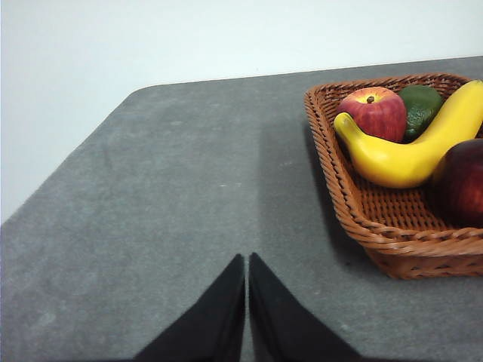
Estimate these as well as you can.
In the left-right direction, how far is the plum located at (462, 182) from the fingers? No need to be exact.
The horizontal offset in the image from the tool tip to the plum located at (462, 182) is 16 cm right.
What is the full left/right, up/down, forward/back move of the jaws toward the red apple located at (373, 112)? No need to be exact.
In gripper coordinates, the offset from the fingertips to the red apple located at (373, 112) is 12 cm right, 2 cm up and 22 cm forward.
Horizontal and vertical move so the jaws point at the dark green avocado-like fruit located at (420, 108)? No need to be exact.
For a straight-on approach to the dark green avocado-like fruit located at (420, 108), shift the end effector 18 cm right and 2 cm up.
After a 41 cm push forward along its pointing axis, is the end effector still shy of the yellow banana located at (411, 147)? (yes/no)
No
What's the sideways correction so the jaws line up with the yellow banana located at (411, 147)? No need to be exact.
The arm's lateral step to align the jaws with the yellow banana located at (411, 147) is 14 cm right.
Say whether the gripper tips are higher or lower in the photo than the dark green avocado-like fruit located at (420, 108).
The gripper tips are lower in the photo.
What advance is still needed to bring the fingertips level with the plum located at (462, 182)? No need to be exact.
Along where the gripper points, the separation between its tips and the plum located at (462, 182) is 13 cm.
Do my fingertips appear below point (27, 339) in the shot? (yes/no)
No.
